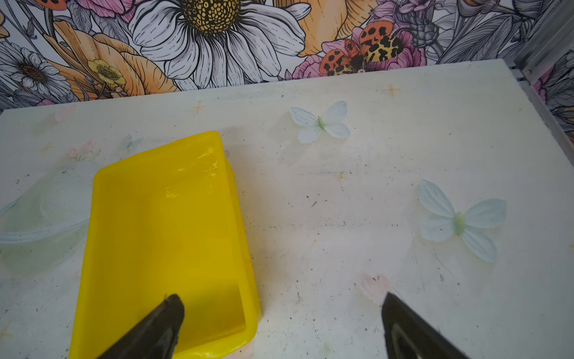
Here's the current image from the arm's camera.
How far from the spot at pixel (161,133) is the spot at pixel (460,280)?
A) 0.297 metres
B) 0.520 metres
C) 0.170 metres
B

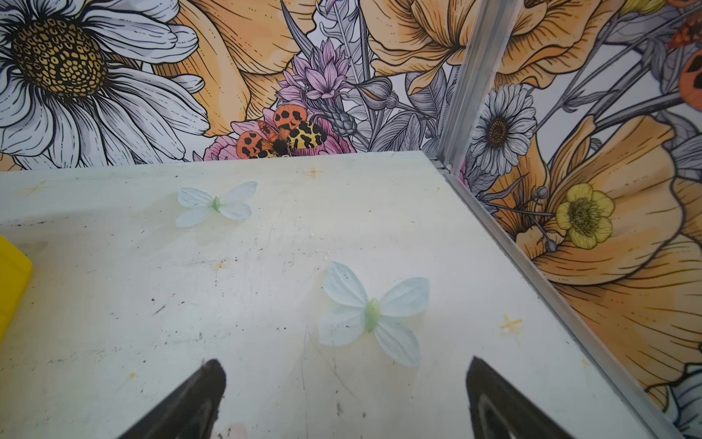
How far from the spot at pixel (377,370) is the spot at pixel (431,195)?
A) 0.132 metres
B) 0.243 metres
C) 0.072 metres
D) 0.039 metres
B

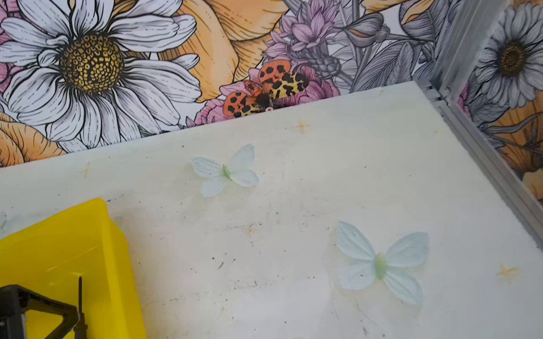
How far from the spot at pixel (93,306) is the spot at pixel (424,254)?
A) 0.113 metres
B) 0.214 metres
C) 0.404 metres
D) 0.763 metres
C

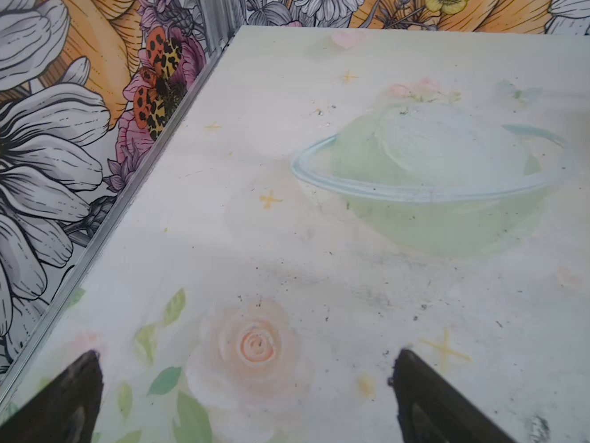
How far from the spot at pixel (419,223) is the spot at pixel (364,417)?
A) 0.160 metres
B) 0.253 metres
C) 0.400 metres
A

